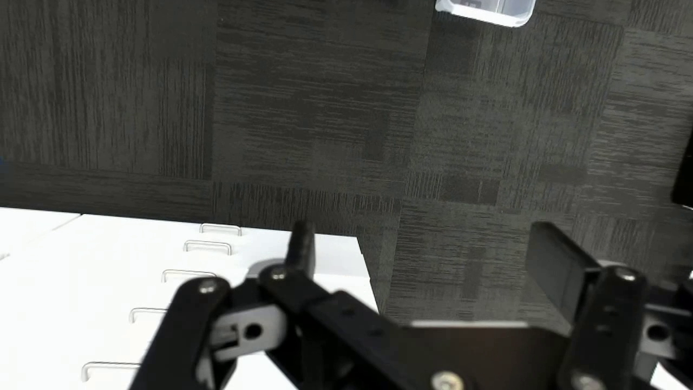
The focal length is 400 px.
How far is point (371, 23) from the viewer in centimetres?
116.2

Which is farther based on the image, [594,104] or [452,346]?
[594,104]

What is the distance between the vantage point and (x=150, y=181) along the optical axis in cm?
122.5

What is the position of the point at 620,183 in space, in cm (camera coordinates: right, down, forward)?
(93.9, -4.4, 137.8)

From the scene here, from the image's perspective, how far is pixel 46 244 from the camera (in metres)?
0.92

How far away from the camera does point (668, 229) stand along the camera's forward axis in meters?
1.43

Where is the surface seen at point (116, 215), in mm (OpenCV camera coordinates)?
(-726, 59, 1242)

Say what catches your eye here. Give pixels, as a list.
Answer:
- clear container (490, 10)

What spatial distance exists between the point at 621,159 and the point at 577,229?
27.8cm

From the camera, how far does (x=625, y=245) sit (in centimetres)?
143.3

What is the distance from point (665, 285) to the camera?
1.48 meters

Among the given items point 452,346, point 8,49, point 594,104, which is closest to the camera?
point 452,346

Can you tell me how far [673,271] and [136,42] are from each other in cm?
196.4

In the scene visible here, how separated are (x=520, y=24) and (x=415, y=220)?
67.1 centimetres

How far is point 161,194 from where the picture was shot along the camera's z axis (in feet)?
4.06

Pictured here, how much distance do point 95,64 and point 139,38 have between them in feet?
0.49

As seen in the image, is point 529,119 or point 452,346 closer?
point 452,346

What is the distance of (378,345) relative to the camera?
8.1 cm
